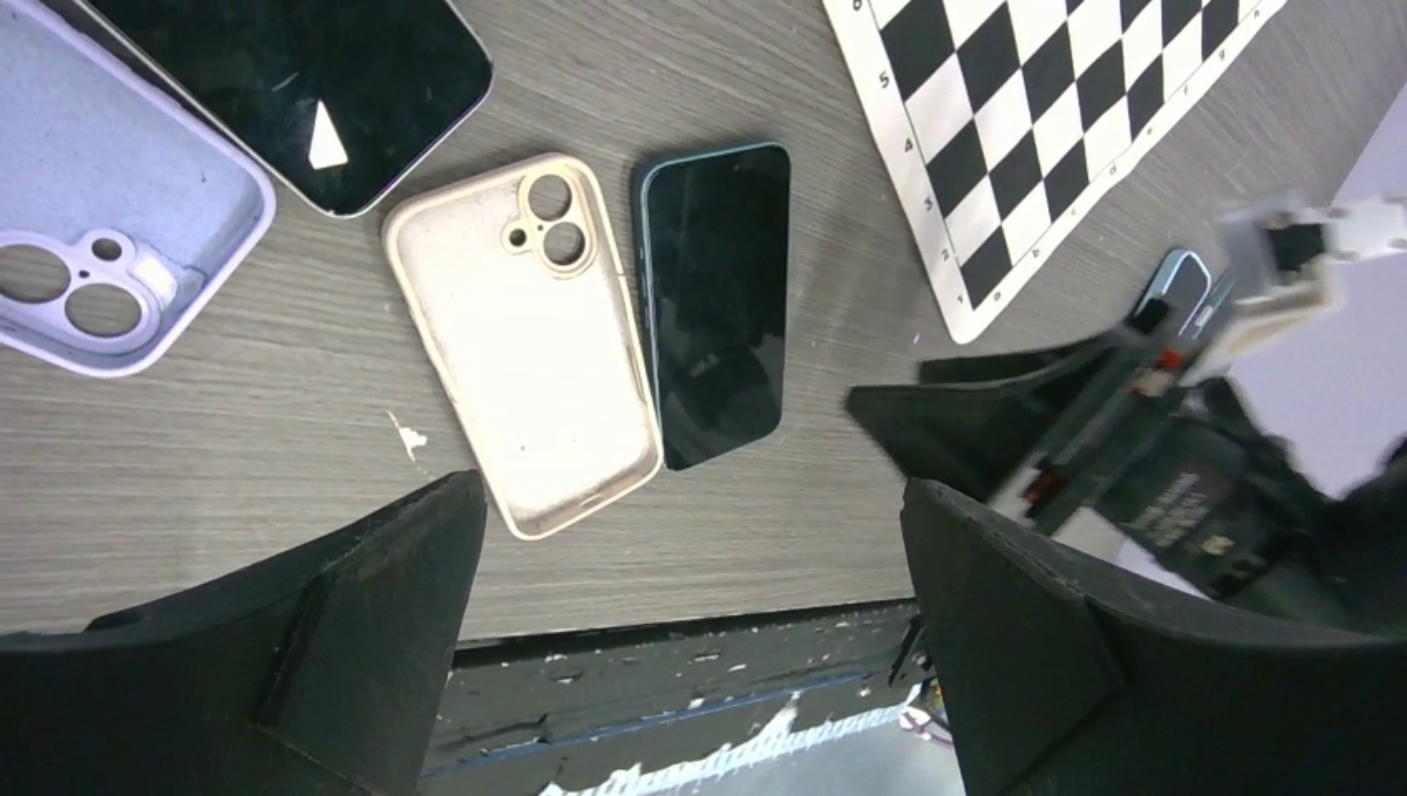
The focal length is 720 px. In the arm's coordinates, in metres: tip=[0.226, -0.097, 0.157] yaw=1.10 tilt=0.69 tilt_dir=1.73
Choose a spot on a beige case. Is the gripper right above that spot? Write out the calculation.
Beige case: pixel (525, 319)
Spot straight below the gripper: (469, 296)
Gap right in the picture ≈ 0.020 m
Gap up in the picture ≈ -0.013 m
Picture right, in the arm's axes = (cos(yaw), sin(yaw)) = (cos(1.10), sin(1.10)) = (0.454, 0.891)
Picture up, in the arm's axes = (-sin(yaw), cos(yaw)) = (-0.891, 0.454)
Move = gap right * picture right + gap up * picture up = 0.020 * (0.454, 0.891) + (-0.013) * (-0.891, 0.454) = (0.021, 0.012) m
Goal = tip + move = (0.226, -0.097) + (0.021, 0.012) = (0.247, -0.085) m
Length of the move = sqrt(0.021^2 + 0.012^2) = 0.024 m
Lined up (within 0.02 m)? 0.024 >= 0.02, so no
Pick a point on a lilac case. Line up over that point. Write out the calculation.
Lilac case: pixel (133, 194)
Spot straight below the gripper: (469, 296)
Gap right in the picture ≈ -0.084 m
Gap up in the picture ≈ 0.046 m
Picture right, in the arm's axes = (cos(yaw), sin(yaw)) = (cos(1.10), sin(1.10)) = (0.454, 0.891)
Picture up, in the arm's axes = (-sin(yaw), cos(yaw)) = (-0.891, 0.454)
Move = gap right * picture right + gap up * picture up = -0.084 * (0.454, 0.891) + 0.046 * (-0.891, 0.454) = (-0.079, -0.054) m
Goal = tip + move = (0.226, -0.097) + (-0.079, -0.054) = (0.147, -0.151) m
Length of the move = sqrt((-0.079)^2 + (-0.054)^2) = 0.096 m
Lined up already (within 0.02 m)? 0.096 >= 0.02, so no
